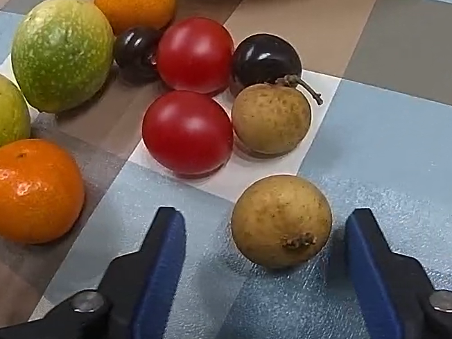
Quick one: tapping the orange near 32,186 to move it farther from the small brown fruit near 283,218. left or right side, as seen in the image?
right
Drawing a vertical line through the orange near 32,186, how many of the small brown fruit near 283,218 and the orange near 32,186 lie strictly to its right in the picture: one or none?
one
